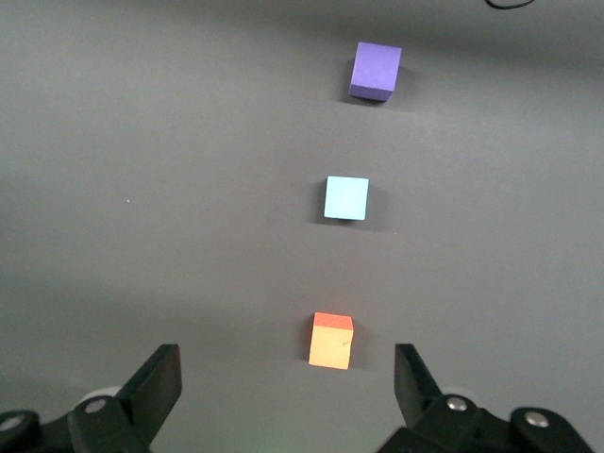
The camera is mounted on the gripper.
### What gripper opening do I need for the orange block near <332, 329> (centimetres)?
It's about 5.9 cm across.

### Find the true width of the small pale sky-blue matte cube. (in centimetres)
Best guess: 5.9 cm.

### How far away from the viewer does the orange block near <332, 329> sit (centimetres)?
54.7 cm.

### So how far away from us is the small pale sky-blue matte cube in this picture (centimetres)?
Around 52.1 cm.

